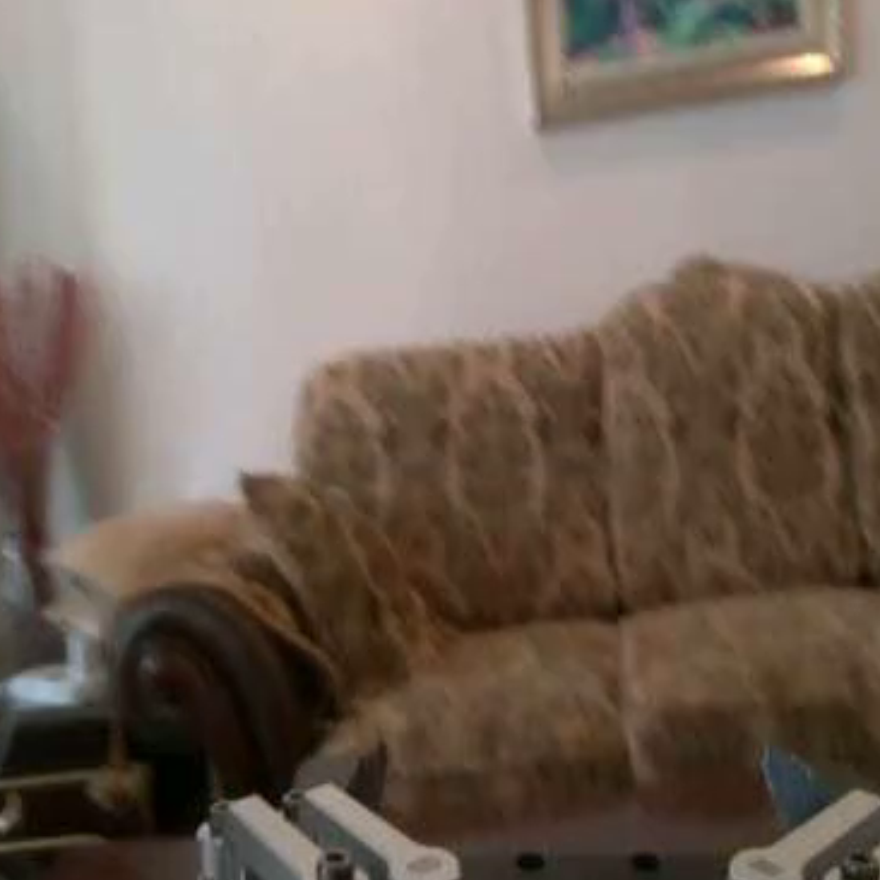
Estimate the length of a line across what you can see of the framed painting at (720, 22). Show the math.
True span ≈ 79.4 cm
Endpoints: (532, 22), (842, 22)
Apparent span = 842 − 532 = 310 px
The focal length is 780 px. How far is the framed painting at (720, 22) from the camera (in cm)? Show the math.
Depth = focal length × true span ÷ apparent span = 780 × 79.4 ÷ 310 = 199.8 cm
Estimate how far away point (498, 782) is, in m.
1.195
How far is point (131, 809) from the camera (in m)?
1.338
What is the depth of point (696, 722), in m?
1.173
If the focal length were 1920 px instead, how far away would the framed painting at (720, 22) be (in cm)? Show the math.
Depth = focal length × true span ÷ apparent span = 1920 × 79.4 ÷ 310 = 491.8 cm
